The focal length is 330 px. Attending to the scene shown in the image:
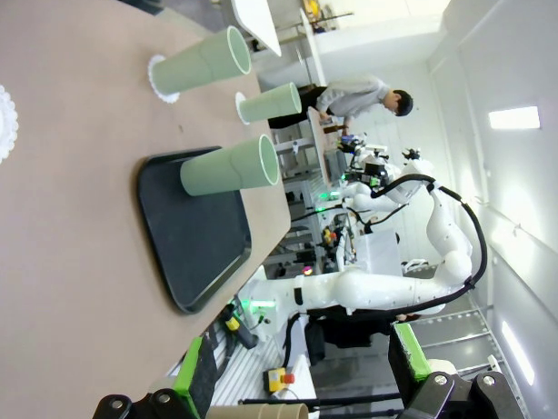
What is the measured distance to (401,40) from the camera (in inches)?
136.81

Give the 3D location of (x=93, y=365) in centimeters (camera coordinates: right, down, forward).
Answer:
(-21.7, 18.0, 31.2)

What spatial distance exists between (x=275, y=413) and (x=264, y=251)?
0.425 meters

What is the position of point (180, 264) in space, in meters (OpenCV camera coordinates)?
(-0.162, 0.089, 0.523)

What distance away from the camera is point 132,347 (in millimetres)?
380

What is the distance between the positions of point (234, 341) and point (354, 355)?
3.641m

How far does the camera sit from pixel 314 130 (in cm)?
229.3

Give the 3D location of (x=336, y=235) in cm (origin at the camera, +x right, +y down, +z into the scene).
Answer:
(47.2, 21.5, 268.0)

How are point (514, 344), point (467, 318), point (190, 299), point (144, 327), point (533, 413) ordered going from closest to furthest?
point (144, 327)
point (190, 299)
point (533, 413)
point (514, 344)
point (467, 318)

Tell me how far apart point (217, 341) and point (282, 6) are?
4011mm

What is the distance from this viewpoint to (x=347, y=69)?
427.8 centimetres

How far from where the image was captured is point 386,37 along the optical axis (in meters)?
3.398

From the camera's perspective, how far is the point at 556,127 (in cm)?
193.5

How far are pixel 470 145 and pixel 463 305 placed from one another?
7.088 feet

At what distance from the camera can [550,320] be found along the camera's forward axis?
2.234m

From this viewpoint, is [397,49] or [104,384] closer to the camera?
[104,384]

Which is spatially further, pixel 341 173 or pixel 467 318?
pixel 467 318

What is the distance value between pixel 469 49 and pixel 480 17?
1.799ft

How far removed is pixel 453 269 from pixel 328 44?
11.399 feet

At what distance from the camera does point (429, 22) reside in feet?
10.484

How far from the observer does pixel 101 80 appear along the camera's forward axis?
402 millimetres

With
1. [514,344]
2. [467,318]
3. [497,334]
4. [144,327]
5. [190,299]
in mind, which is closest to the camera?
[144,327]

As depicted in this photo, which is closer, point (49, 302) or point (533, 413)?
point (49, 302)
